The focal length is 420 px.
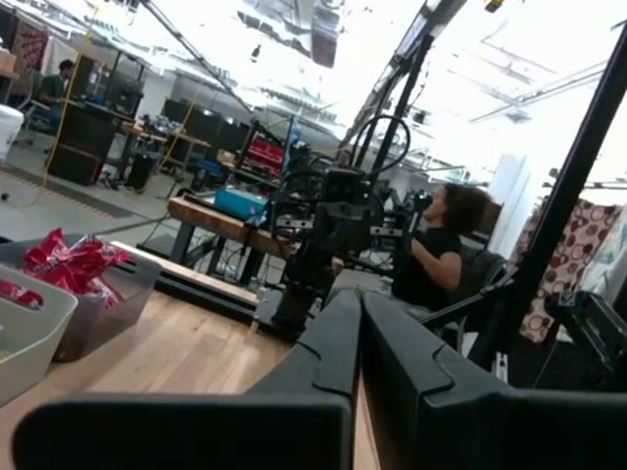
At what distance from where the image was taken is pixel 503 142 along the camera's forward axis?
15.707 feet

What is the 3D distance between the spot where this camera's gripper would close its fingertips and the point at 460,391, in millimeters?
51

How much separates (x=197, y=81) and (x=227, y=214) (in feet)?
12.613

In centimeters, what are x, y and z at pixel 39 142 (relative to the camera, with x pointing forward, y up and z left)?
(506.4, 109.0, 323.8)

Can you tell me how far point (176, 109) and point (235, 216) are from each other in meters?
3.842

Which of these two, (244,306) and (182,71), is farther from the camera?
(182,71)

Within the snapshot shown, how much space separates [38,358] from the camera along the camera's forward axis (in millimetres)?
386

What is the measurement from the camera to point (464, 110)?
479.9 cm

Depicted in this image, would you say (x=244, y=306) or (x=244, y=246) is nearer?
(x=244, y=306)

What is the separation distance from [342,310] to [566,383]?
292.3cm

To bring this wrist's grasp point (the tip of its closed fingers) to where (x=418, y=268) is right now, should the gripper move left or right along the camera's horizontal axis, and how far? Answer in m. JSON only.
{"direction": "right", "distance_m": 0.461}

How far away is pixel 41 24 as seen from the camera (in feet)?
15.634

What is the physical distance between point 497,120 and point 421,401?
5344mm

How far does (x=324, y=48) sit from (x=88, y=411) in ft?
17.089

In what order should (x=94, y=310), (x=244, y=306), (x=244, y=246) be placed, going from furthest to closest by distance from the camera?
(x=244, y=246) → (x=244, y=306) → (x=94, y=310)

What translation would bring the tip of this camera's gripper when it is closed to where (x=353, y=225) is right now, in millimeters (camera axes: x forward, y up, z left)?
(415, 32, -37)

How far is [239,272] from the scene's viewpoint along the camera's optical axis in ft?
10.130

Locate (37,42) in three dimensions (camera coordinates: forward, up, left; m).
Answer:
(4.837, 2.178, 3.121)

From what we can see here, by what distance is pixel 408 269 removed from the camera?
6.289 ft

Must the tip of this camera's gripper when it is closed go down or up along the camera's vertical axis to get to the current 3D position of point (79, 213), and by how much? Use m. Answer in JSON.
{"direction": "up", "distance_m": 0.222}

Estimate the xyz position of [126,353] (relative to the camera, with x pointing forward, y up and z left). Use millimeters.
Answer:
(515, -143, 227)

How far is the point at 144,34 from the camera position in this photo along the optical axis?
505.2cm

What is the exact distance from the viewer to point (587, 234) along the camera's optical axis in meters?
3.227

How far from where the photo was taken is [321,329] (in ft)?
0.263

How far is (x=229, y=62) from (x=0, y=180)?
8.963ft

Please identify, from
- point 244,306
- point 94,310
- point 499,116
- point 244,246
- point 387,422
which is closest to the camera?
point 387,422
